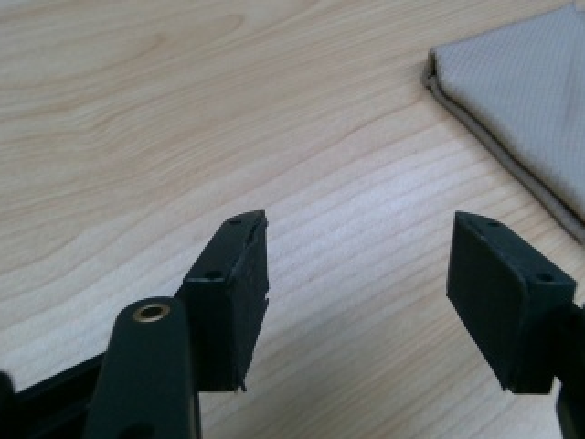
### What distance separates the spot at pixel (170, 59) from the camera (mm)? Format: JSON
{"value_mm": 194}

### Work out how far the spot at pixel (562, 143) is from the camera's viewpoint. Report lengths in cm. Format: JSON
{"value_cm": 17.2}

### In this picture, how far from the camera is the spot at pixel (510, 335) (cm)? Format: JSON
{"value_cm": 7.1}

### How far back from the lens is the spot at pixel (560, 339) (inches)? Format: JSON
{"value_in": 2.6}

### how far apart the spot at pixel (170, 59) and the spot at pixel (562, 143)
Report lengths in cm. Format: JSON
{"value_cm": 18.7}

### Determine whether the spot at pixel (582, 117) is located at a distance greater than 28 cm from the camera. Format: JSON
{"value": false}

